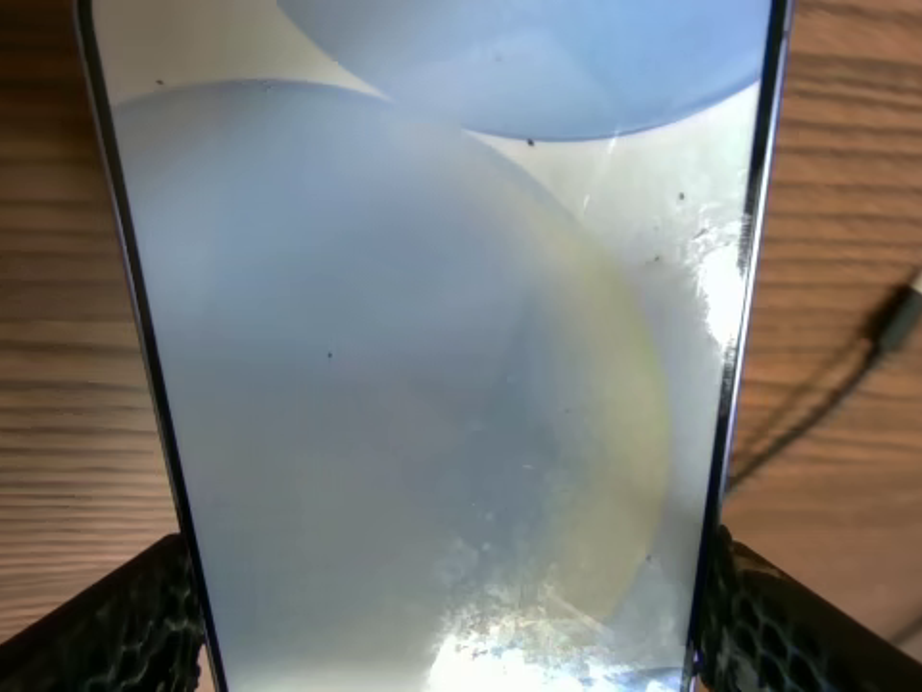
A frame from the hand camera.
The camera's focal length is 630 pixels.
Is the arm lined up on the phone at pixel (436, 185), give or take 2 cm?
No
